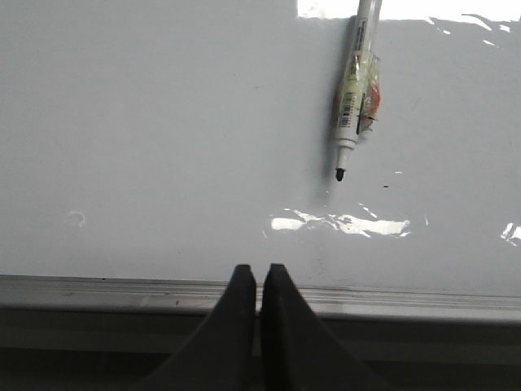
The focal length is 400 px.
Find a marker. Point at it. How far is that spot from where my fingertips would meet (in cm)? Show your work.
Where the fingertips would meet: at (259, 293), depth ≈ 11.6 cm
Marker: at (353, 90), depth ≈ 25.6 cm
Ahead = object depth - fingertip depth = 25.6 - 11.6 = 14.0 cm
Right of the fingertips ≈ 5.9 cm
Down from the fingertips ≈ -9.0 cm
Straight-line distance = sqrt(ahead^2 + right^2 + down^2) = sqrt(14.0^2 + 5.9^2 + (-9.0)^2) = 17.7 cm
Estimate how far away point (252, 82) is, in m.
0.280
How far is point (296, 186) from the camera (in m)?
0.274
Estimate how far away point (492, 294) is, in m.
0.269
